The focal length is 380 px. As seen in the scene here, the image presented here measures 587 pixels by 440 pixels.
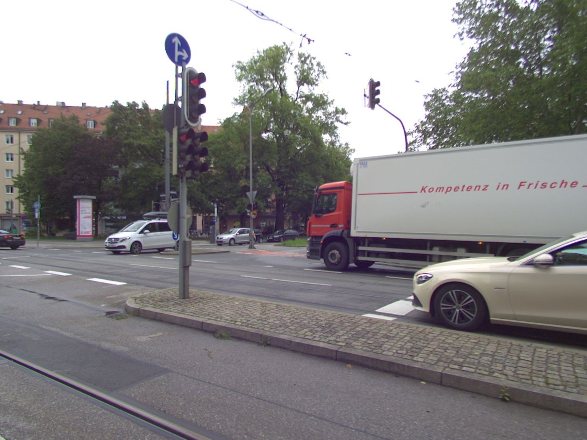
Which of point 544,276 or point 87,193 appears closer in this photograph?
point 544,276

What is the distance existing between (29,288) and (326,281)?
24.4 feet

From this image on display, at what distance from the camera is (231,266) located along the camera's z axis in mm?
14305

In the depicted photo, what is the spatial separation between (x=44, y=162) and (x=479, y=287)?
47.2 metres

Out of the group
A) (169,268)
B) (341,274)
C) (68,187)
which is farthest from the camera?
(68,187)

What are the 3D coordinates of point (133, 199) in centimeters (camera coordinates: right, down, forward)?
(-1740, -221, 4067)

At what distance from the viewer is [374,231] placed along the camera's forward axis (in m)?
12.4

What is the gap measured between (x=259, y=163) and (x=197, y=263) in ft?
124

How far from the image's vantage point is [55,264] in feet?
47.2

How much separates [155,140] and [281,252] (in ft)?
86.9

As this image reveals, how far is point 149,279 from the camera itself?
33.1 ft

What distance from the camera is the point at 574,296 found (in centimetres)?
479

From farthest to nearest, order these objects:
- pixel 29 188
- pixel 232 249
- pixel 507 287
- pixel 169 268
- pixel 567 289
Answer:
pixel 29 188 > pixel 232 249 > pixel 169 268 > pixel 507 287 > pixel 567 289

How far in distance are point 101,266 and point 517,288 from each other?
13.1 meters

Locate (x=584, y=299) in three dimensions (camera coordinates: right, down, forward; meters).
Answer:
(3.42, 0.91, 4.76)

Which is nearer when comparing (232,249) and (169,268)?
(169,268)

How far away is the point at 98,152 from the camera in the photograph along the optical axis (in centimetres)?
3842

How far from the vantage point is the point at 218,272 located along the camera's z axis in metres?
11.8

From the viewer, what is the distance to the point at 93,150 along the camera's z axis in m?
38.1

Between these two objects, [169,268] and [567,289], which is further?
[169,268]

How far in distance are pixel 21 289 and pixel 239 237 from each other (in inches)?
957

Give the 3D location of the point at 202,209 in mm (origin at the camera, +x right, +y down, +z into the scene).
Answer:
(-10627, -1195, 44266)

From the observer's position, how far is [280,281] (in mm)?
10079
